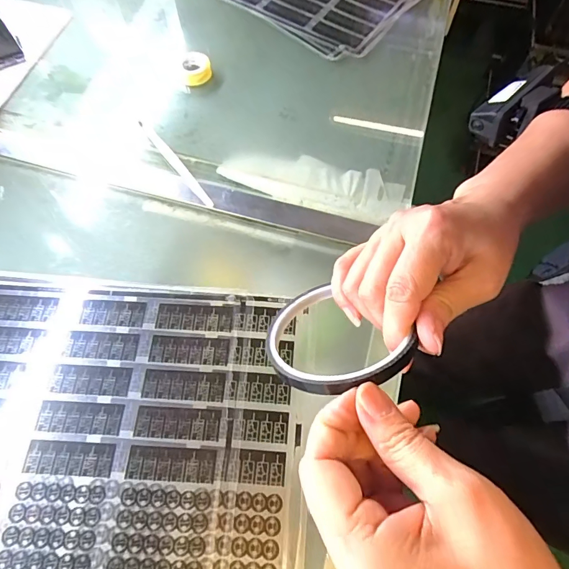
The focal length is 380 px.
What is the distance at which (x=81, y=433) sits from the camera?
0.306 metres

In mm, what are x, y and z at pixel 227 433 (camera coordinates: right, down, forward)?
(-46, 120, 306)

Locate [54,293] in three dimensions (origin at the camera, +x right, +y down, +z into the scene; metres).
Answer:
(-0.214, 0.008, 0.354)

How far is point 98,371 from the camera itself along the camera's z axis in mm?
326

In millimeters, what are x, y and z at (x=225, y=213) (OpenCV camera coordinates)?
(-61, -73, 393)

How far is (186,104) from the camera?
458 mm

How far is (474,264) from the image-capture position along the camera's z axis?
0.667 feet

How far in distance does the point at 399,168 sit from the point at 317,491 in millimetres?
364

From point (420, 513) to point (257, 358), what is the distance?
0.650 ft

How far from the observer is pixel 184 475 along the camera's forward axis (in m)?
0.294

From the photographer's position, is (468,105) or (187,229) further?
(468,105)

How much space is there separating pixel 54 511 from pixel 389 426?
269 mm

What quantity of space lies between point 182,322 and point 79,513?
0.524 feet

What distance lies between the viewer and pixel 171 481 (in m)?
0.292

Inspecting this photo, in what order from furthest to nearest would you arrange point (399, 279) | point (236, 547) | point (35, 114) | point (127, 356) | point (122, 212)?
point (35, 114) → point (122, 212) → point (127, 356) → point (236, 547) → point (399, 279)

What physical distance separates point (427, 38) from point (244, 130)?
298 millimetres

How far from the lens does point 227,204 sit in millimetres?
396

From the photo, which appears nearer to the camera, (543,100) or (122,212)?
(543,100)

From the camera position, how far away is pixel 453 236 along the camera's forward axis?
19.3cm

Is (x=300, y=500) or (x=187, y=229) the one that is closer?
(x=300, y=500)

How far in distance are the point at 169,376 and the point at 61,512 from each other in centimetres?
12.1

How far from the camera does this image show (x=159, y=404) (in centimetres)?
31.5

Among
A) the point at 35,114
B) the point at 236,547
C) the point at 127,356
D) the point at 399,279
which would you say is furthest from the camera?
the point at 35,114
